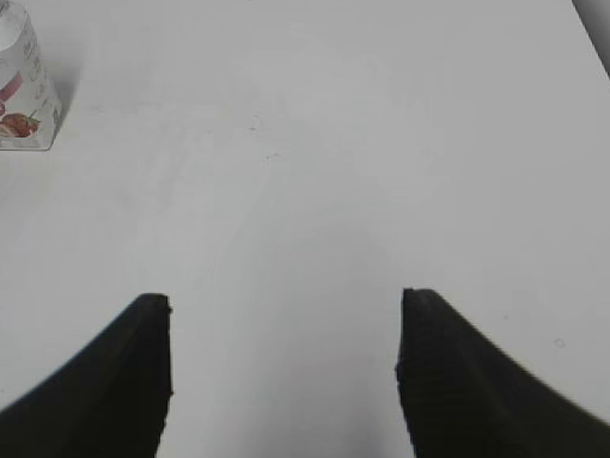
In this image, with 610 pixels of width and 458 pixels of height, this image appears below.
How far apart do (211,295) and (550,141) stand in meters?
0.305

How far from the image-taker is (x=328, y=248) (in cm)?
41.4

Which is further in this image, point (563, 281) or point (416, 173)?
point (416, 173)

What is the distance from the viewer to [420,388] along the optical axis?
10.8 cm

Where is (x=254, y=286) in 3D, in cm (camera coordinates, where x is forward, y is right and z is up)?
(39.3, -3.4, -3.8)

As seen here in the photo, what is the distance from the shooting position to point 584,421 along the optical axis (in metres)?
0.076

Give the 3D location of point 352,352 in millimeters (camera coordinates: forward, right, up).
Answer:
(370, 29, -77)

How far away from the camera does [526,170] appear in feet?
1.533

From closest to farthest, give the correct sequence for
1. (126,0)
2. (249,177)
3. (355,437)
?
1. (355,437)
2. (249,177)
3. (126,0)

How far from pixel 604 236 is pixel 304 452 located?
0.268 m

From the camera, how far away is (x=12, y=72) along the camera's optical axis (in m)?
0.382

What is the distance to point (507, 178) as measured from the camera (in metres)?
0.461

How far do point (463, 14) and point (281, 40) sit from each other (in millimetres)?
185

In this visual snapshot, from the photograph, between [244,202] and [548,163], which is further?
[548,163]

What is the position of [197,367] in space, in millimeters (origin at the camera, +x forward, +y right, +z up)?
(358, -65, -84)

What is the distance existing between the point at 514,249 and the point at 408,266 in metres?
0.079

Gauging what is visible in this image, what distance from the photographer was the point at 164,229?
414 mm

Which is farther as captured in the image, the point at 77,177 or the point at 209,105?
the point at 209,105

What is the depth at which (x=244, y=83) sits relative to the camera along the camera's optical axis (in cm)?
50.6

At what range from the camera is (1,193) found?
0.423 meters

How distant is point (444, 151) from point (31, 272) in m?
0.318

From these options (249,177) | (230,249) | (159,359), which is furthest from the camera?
(249,177)

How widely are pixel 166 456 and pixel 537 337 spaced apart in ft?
0.783
